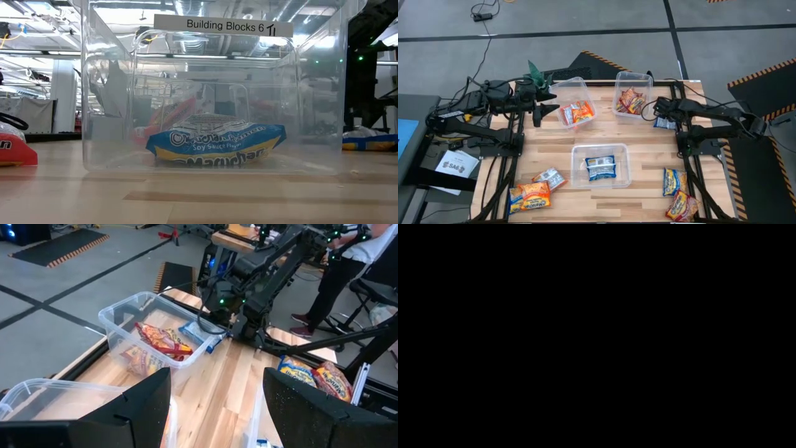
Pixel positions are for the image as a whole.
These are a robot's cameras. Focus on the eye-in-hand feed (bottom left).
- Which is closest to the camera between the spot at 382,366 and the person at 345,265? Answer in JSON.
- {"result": "person at 345,265"}
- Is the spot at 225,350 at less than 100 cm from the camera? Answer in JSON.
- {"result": true}
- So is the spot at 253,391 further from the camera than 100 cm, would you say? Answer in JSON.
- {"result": false}
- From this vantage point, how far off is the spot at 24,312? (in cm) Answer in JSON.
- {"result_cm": 176.2}
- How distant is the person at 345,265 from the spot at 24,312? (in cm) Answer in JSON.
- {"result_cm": 292.6}
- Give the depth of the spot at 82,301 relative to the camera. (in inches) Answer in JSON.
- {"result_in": 81.0}
